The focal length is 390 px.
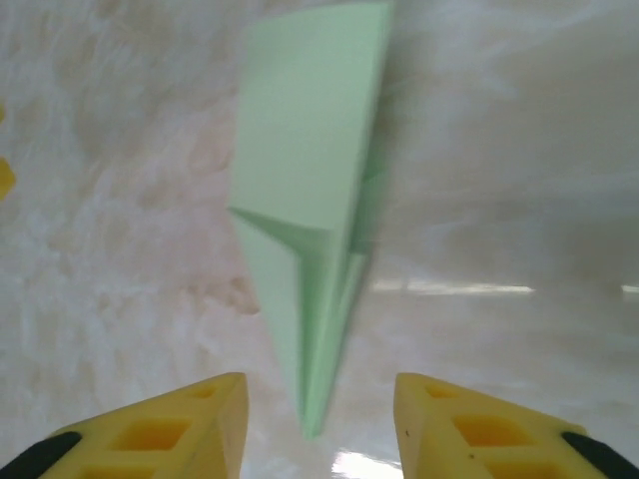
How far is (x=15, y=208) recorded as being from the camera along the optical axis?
35.1cm

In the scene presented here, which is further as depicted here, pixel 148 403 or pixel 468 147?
pixel 468 147

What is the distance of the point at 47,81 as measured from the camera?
337 mm

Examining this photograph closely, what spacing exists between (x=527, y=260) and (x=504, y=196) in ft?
0.085

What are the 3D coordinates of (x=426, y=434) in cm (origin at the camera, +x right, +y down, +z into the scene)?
(1.8, 3.3, 6.7)

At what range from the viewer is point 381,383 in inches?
6.62

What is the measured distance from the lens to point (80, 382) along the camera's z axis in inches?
11.14

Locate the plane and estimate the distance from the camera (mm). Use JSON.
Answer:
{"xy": [305, 170], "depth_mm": 182}

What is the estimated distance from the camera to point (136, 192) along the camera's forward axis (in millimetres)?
264

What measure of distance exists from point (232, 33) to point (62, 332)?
251 millimetres

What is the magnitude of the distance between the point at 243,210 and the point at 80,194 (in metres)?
0.167

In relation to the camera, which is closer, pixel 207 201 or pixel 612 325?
pixel 612 325

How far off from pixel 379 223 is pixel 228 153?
0.102 m

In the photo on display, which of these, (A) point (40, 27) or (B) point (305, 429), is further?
(A) point (40, 27)

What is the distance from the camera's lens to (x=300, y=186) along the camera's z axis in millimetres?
185

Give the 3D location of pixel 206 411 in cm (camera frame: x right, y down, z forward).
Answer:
(-2.1, 3.1, 7.1)

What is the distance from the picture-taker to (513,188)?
0.485 feet

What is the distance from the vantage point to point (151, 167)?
0.843 feet
